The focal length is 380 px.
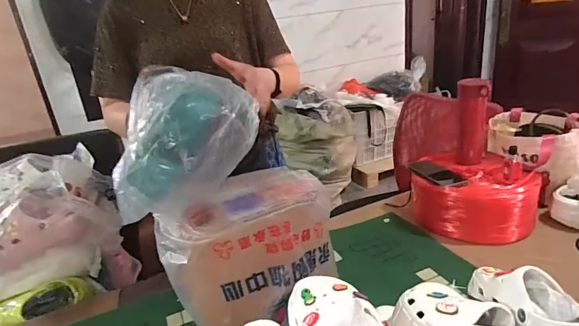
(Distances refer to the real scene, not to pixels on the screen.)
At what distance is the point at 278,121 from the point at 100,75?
120.4 centimetres

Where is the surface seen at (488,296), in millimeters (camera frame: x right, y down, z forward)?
(280, 188, 538)

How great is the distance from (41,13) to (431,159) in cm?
214.1

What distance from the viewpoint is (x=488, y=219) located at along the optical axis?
883mm

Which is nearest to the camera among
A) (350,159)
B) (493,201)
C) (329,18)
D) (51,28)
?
(493,201)

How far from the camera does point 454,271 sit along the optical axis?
80.8 centimetres

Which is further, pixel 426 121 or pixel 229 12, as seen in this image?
pixel 426 121

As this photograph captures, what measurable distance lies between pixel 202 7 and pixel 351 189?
1.929m

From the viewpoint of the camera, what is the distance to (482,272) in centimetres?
57.2

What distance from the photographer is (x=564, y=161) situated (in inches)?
35.97

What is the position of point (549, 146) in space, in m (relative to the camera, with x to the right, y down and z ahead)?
(0.603, -0.039, 0.890)

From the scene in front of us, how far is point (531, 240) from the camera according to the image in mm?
901

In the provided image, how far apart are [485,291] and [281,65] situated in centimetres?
71.4

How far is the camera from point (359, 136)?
8.725ft

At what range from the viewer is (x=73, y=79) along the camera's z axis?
2257 mm

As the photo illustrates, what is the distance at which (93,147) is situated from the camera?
133.5cm

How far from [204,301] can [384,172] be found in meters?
2.048

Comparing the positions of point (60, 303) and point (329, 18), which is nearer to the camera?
point (60, 303)

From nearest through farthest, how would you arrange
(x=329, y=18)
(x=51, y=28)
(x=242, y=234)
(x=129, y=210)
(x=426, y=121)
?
1. (x=129, y=210)
2. (x=242, y=234)
3. (x=426, y=121)
4. (x=51, y=28)
5. (x=329, y=18)

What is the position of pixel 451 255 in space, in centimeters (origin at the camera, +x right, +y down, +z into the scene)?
(35.7, 20.3, 84.3)

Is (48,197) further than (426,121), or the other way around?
(426,121)

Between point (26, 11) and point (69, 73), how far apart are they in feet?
1.246

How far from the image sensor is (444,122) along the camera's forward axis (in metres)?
1.534
